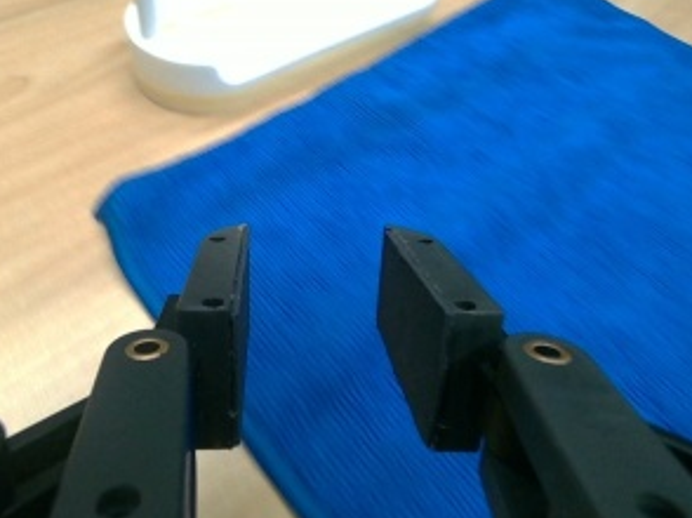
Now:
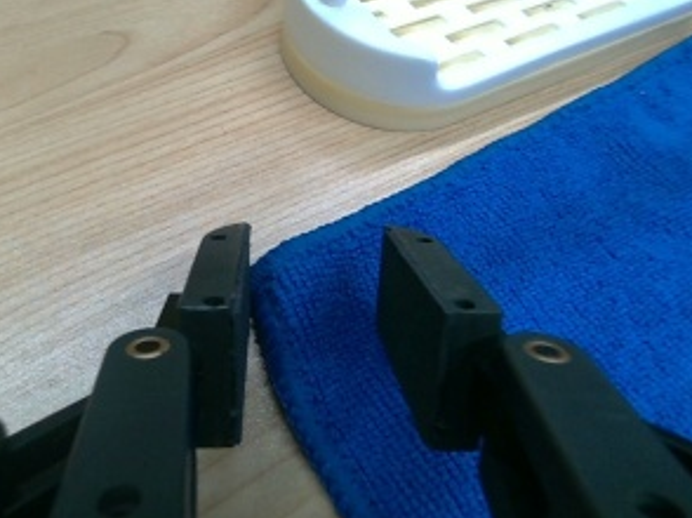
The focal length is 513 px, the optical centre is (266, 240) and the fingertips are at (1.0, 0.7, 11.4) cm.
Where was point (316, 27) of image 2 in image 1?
[139, 53]
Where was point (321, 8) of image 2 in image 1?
[140, 41]
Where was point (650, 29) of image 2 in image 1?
[386, 30]
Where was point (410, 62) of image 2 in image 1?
[198, 68]
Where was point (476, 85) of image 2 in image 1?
[257, 78]
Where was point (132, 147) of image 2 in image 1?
[30, 142]
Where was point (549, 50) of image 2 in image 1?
[310, 51]
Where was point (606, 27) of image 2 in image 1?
[354, 32]
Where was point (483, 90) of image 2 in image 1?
[264, 81]
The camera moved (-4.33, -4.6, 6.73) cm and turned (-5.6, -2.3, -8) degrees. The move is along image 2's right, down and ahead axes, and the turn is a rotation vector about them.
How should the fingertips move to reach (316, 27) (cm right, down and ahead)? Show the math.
In image 1: (139, 53)
Lens distortion: small
Corrected for the turn = (139, 53) rotated by (5.6, 2.3, 8) degrees = (187, -19)
Parallax in x = 187 − 316 = -129 px
Pixels from centre = 187 − 266 = -79 px
Depth = (focal length × move right − pixels from centre × move ahead) / parallax = (513 × (-4.33) − (-79) × 6.73) / (-129) = (-2221.29 − (-531.67)) / (-129) = -1689.62 / (-129) = 13.1 cm
Right of the camera = (x − centre x) × depth / focal length = (316 − 266) × 13.1 / 513 = 1.3 cm
Down from the camera = (y − centre y) × depth / focal length = (27 − 240) × 13.1 / 513 = -5.4 cm
Offset = (right, down, depth) − fingertips = (1.3, -5.4, 13.1) − (1.0, 0.7, 11.4) = (0.3, -6.1, 1.7) cm
Between the fingers? no
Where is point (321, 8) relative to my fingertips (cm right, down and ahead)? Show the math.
In image 1: (140, 41)
Lens distortion: small
Corrected for the turn = (140, 41) rotated by (5.6, 2.3, 8) degrees = (190, -32)
Parallax in x = 190 − 321 = -131 px
Pixels from centre = 190 − 266 = -76 px
Depth = (focal length × move right − pixels from centre × move ahead) / parallax = (513 × (-4.33) − (-76) × 6.73) / (-131) = (-2221.29 − (-511.48)) / (-131) = -1709.81 / (-131) = 13.1 cm
Right of the camera = (x − centre x) × depth / focal length = (321 − 266) × 13.1 / 513 = 1.4 cm
Down from the camera = (y − centre y) × depth / focal length = (8 − 240) × 13.1 / 513 = -5.9 cm
Offset = (right, down, depth) − fingertips = (1.4, -5.9, 13.1) − (1.0, 0.7, 11.4) = (0.4, -6.6, 1.7) cm
Between the fingers? no
